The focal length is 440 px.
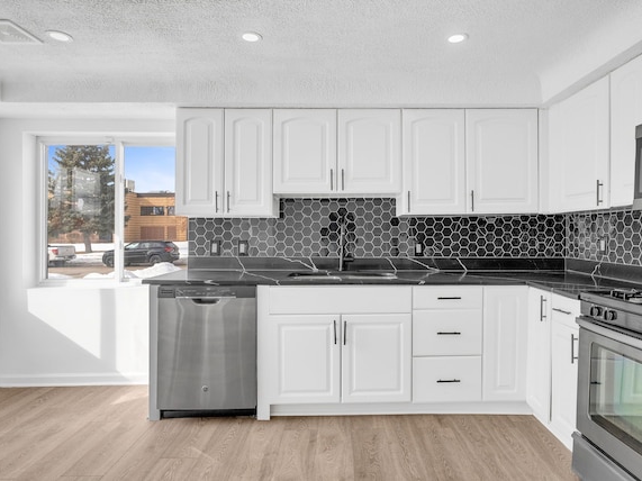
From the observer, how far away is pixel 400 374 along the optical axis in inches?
111

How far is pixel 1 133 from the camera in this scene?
360 centimetres

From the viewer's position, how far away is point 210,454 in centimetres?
241

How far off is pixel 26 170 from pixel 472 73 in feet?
11.5

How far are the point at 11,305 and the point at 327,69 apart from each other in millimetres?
3103

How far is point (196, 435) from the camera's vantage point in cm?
263

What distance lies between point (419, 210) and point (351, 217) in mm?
594

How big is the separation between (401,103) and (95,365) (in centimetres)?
313

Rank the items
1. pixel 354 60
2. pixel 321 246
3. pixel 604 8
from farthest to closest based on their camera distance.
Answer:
pixel 321 246 → pixel 354 60 → pixel 604 8

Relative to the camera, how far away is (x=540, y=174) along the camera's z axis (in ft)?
10.2

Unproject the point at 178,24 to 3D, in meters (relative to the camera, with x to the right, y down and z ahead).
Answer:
(-0.74, -1.12, 2.31)

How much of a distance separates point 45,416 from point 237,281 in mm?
1576

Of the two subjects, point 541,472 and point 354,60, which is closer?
point 541,472

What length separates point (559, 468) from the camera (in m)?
2.20

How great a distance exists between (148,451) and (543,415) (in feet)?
7.47

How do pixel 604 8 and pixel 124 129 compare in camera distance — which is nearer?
pixel 604 8

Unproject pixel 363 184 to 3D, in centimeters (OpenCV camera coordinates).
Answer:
(31, -40, 315)

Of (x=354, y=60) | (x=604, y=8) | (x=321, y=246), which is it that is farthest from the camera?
(x=321, y=246)

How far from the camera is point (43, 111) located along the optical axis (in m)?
3.38

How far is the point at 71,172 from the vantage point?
12.4 feet

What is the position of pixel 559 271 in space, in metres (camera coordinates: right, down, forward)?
(1.88, 0.24, 3.41)

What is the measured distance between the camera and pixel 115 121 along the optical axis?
3.59 m
